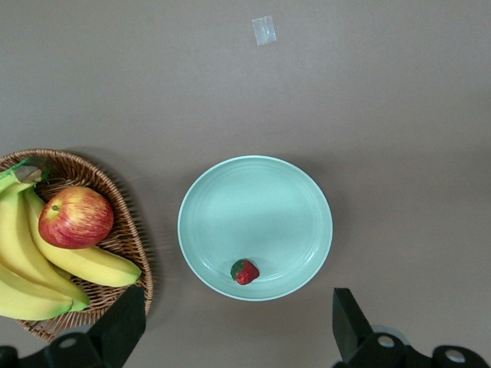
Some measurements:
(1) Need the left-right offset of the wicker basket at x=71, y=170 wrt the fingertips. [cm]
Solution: The side offset from the fingertips to the wicker basket works out to 22.6 cm left.
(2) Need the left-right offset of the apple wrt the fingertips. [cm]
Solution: The side offset from the fingertips to the apple works out to 19.5 cm left.
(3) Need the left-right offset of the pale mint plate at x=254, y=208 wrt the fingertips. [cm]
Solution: The side offset from the fingertips to the pale mint plate works out to 0.3 cm right.
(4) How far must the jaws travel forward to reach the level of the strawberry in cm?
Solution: Projected onto the approach axis, the distance from the fingertips to the strawberry comes to 24.3 cm.
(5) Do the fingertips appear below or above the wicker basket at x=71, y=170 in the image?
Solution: The fingertips appear below the wicker basket at x=71, y=170 in the image.
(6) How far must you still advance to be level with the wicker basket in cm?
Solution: Ignoring sideways offset, the wicker basket is ahead of the fingertips along the tool axis by 23.8 cm.
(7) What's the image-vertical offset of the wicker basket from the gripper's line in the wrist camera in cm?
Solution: Looking through the wrist camera, the vertical separation between the gripper's forward line and the wicker basket is 4.7 cm up.
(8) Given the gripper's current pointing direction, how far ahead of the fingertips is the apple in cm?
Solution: The gripper's remaining advance to be level with the apple is 18.7 cm.
